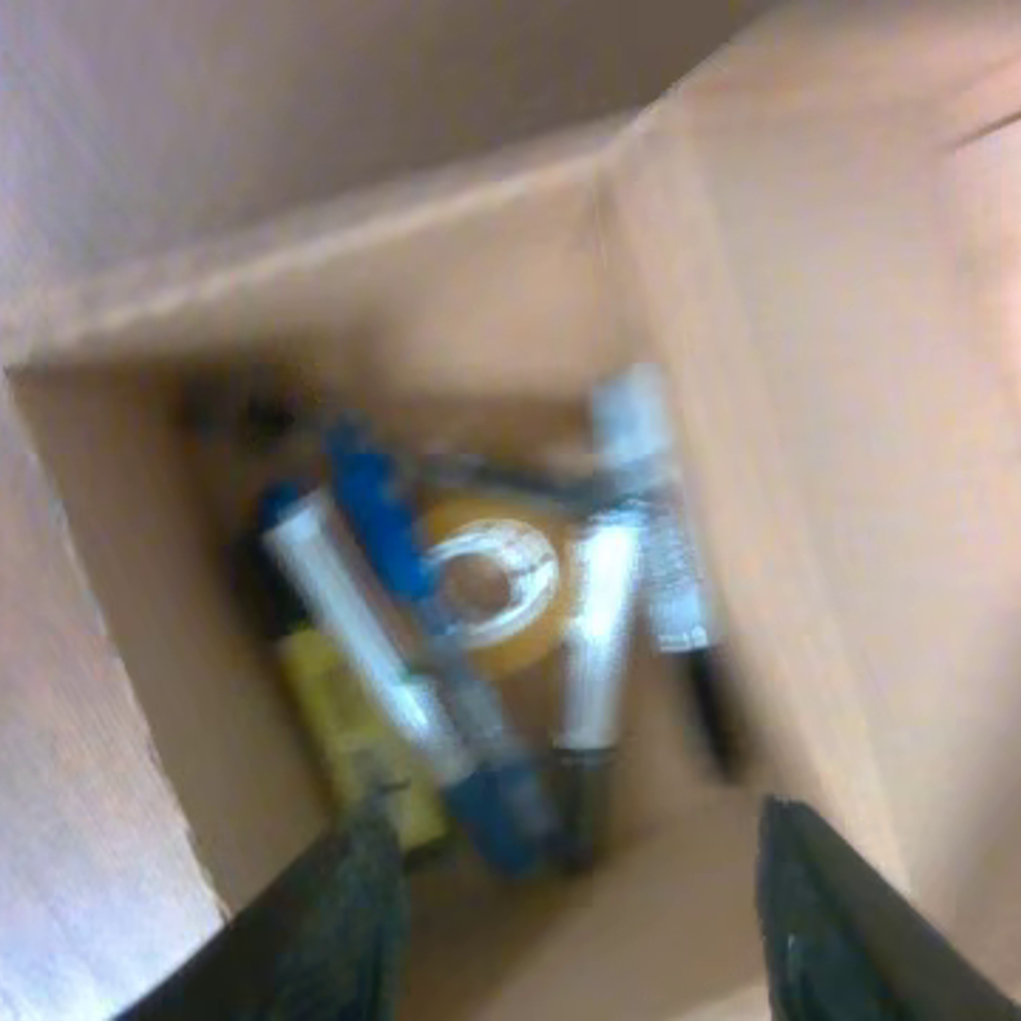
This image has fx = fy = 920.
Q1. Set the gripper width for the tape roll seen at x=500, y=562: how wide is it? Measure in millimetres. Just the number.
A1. 39

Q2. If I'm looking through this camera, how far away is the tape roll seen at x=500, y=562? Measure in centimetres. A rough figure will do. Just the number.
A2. 29

